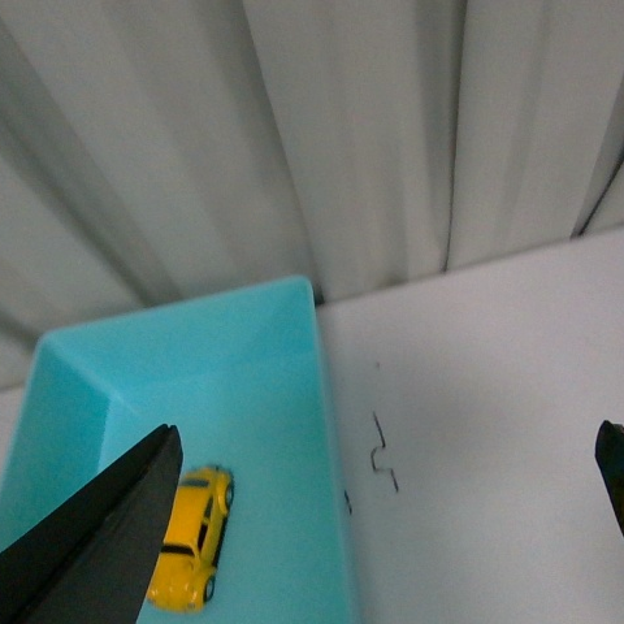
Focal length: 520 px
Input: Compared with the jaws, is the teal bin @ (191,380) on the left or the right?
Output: left
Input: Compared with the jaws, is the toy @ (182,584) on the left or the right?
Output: left
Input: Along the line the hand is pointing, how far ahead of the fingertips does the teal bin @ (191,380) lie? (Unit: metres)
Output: 0.328 metres
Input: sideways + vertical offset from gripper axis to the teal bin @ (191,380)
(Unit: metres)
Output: left: 0.145 metres, down: 0.232 metres
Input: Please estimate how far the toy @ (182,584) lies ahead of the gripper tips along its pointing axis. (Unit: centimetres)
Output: 14.5 centimetres
